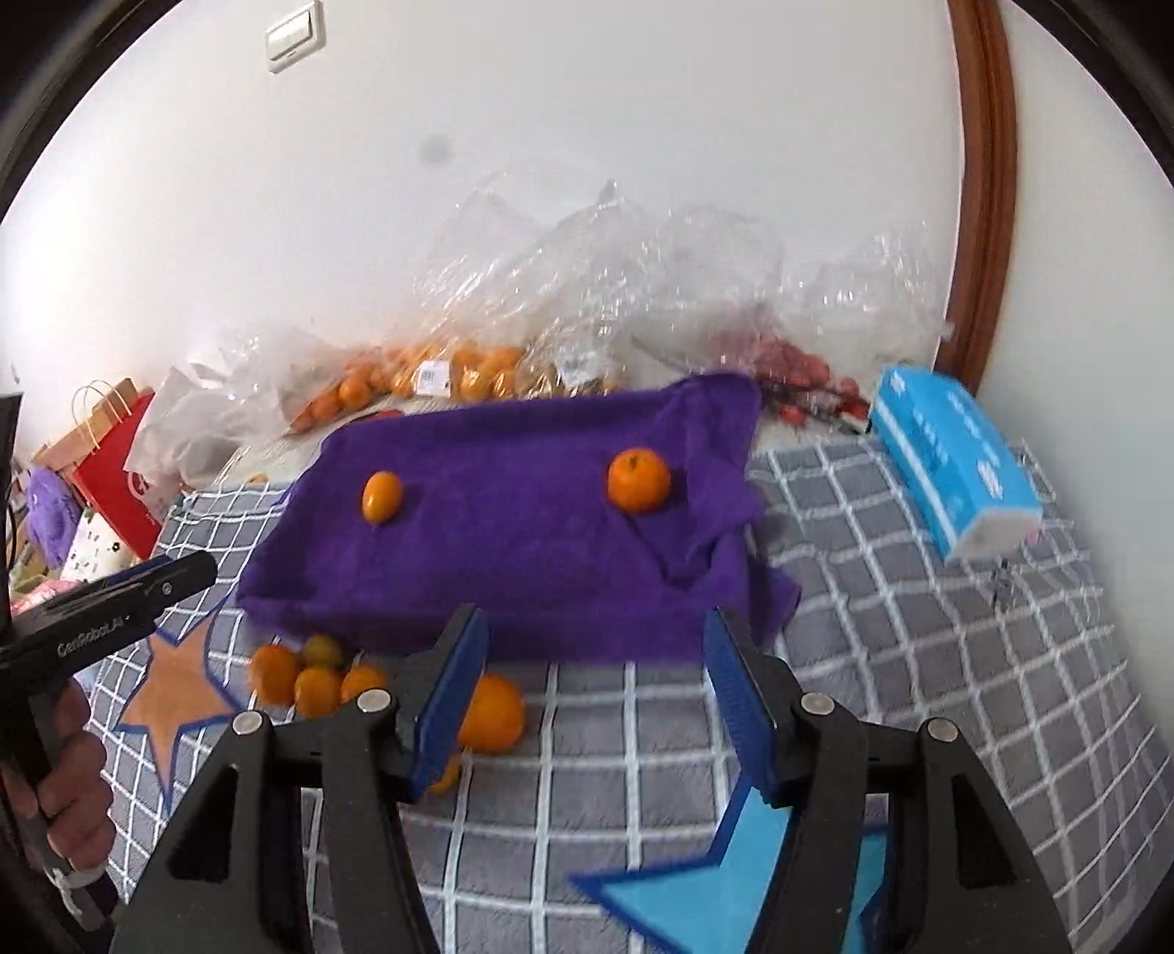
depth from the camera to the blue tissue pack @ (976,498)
8.2 in
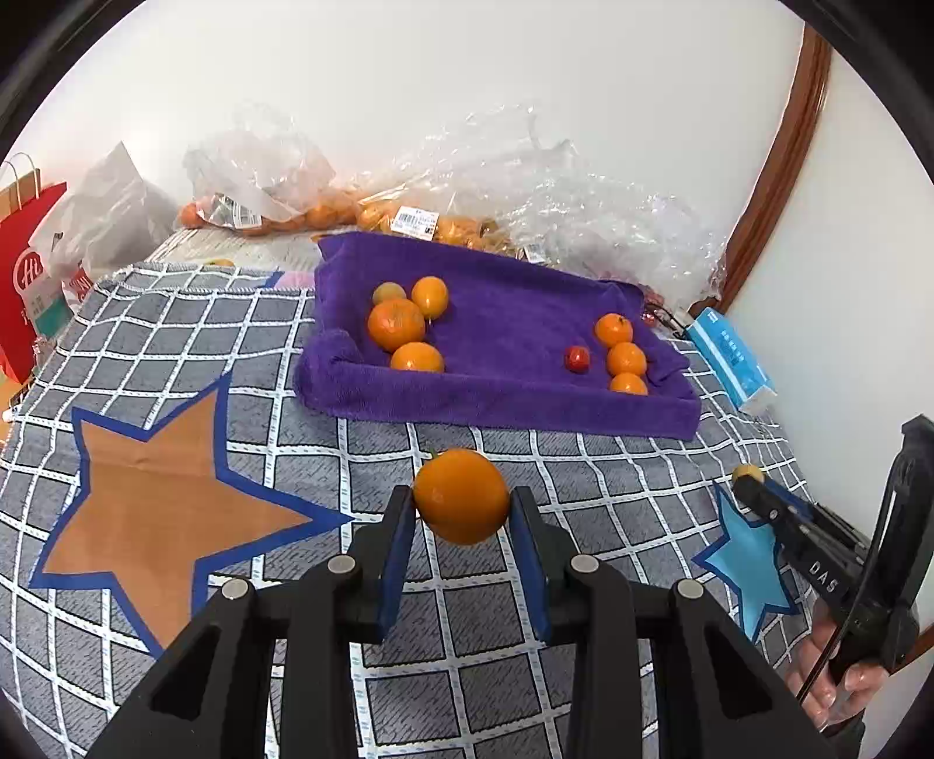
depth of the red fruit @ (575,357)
11.8 in
